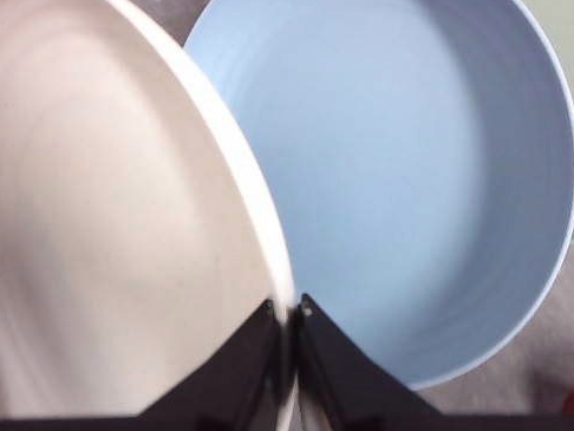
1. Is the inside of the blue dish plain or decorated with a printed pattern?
The inside of the blue dish is plain, with no printed pattern.
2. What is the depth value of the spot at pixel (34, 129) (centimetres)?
18.1 cm.
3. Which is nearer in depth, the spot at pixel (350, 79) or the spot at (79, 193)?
The spot at (79, 193).
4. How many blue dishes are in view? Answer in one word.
One
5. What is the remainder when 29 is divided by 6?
The remainder is 5, because 6 times 4 is 24 and 29 minus 24 is 5.
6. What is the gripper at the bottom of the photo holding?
The rim of the cream dish
